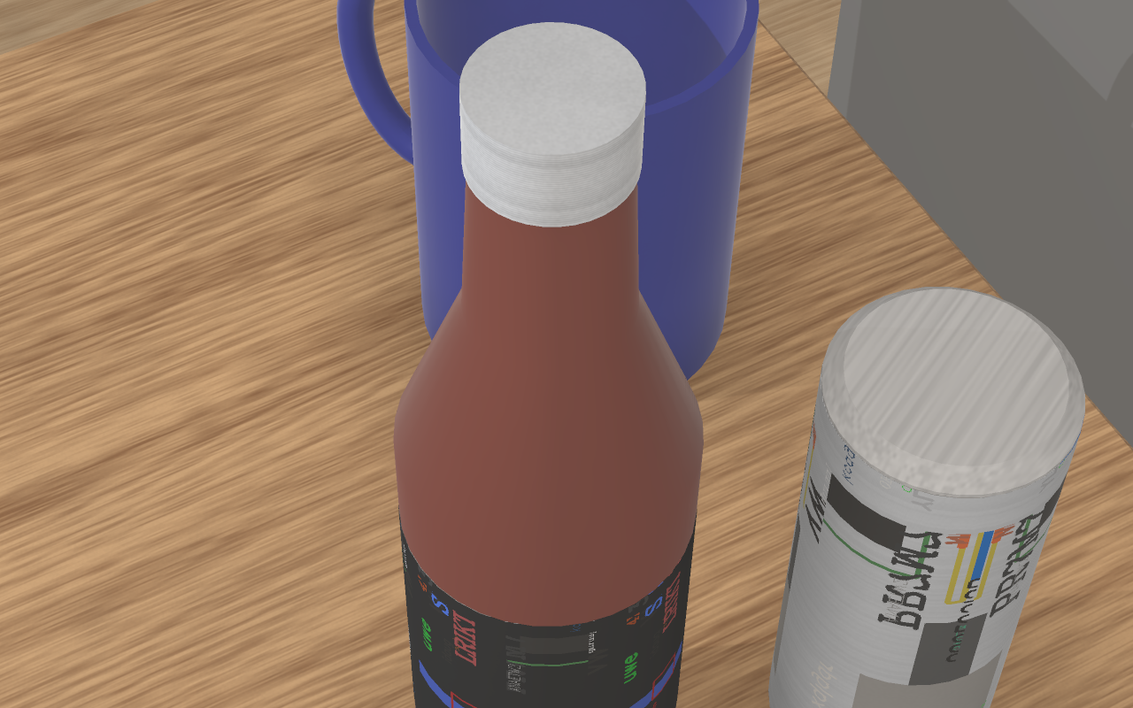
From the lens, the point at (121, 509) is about 581 mm away.
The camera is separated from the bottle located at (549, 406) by 390 mm.
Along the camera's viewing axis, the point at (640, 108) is 351 mm out.
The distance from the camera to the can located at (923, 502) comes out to 433 mm.
